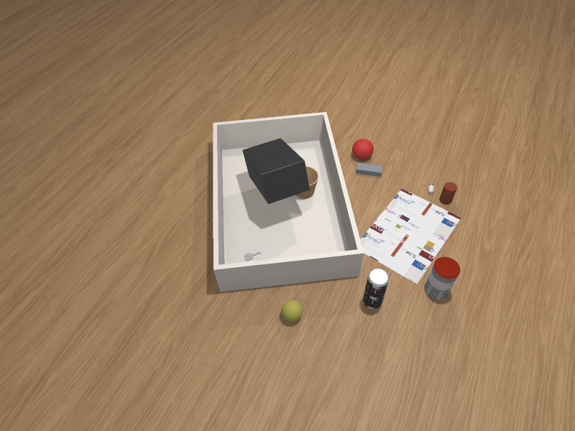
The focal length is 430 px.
Seen from the camera, the box located at column 276, row 170 lies at a depth of 4 ft.
Pixel column 363, row 293 has a depth from the camera of 4 ft.
In camera coordinates, pixel column 407, row 101 has a depth of 6 ft.
Pixel column 307, row 79 and the can located at column 442, row 278 are 4 ft apart.
